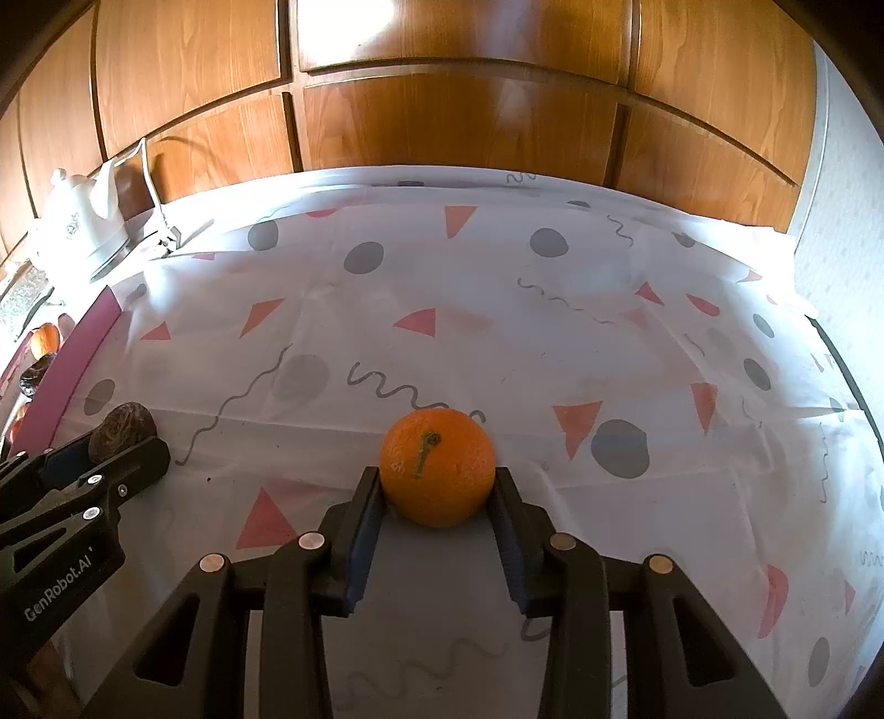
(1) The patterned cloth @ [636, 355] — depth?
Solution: approximately 172 mm
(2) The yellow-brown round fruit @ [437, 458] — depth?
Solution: approximately 101 mm
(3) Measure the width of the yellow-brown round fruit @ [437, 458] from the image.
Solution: approximately 37 mm
